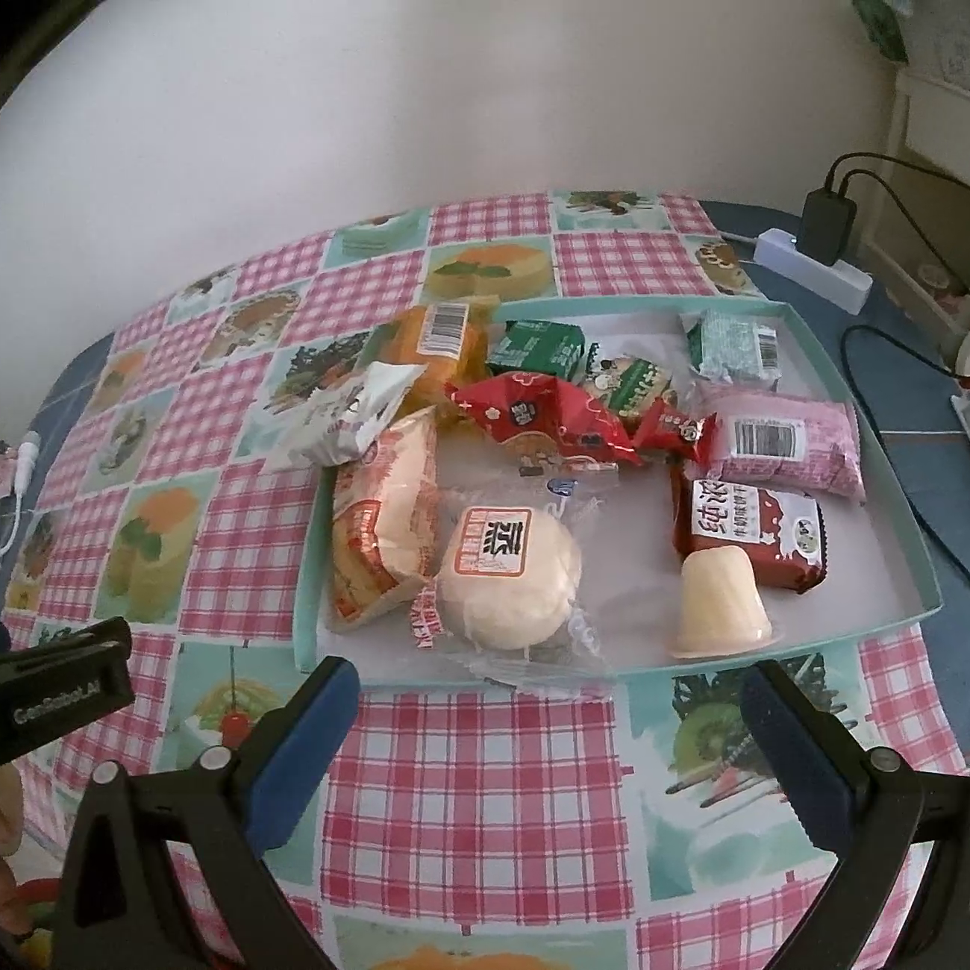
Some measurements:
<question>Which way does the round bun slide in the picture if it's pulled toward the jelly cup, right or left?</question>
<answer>Right</answer>
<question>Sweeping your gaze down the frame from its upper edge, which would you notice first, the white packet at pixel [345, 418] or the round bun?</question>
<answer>The white packet</answer>
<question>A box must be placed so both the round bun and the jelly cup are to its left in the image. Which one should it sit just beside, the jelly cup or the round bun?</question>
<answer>The jelly cup</answer>
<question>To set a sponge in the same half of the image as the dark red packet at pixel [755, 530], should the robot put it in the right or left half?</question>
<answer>Right</answer>
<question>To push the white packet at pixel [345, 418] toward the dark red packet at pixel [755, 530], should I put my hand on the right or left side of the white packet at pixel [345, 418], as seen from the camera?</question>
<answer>Left</answer>
